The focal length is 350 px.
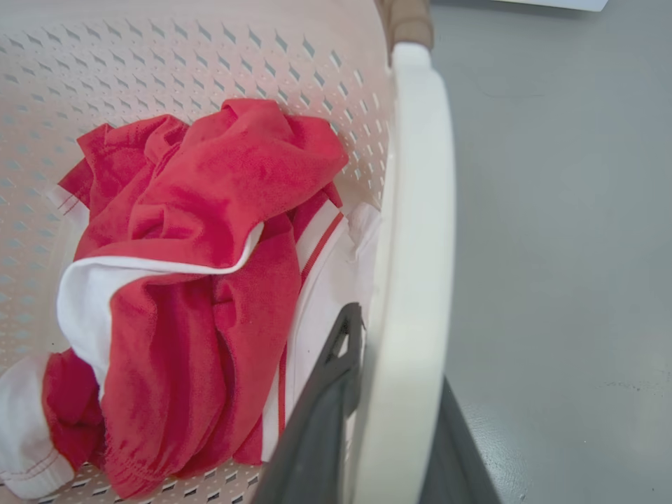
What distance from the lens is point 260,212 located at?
14.3cm

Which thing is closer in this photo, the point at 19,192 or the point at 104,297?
the point at 104,297

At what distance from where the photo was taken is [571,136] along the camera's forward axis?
0.22m

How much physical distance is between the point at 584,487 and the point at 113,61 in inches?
13.25

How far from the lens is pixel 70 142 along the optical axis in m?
0.23

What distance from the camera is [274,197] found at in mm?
147

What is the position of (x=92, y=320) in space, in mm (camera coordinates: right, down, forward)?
(-97, 27, 144)

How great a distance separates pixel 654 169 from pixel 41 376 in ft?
1.15

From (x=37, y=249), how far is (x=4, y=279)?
0.03 meters

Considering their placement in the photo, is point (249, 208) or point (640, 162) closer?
point (249, 208)

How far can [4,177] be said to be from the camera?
0.701 ft

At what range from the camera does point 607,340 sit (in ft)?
0.59

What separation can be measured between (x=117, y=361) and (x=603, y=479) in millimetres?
250

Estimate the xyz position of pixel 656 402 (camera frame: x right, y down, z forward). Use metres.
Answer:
(0.178, 0.083, 0.165)

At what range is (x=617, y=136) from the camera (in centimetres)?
20.8

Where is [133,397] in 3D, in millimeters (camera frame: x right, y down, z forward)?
(-84, 61, 147)

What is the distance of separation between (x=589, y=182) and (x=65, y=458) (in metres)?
0.32

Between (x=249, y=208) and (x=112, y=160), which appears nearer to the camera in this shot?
(x=249, y=208)

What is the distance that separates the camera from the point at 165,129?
0.21 metres

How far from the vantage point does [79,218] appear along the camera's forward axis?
0.807ft
